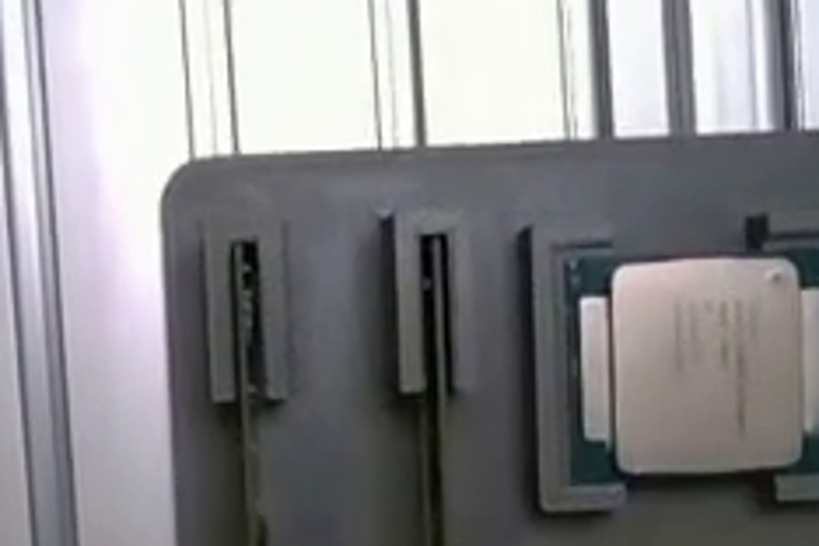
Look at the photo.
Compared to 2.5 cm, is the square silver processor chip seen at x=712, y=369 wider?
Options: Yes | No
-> Yes
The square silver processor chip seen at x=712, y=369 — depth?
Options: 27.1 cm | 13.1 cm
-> 27.1 cm
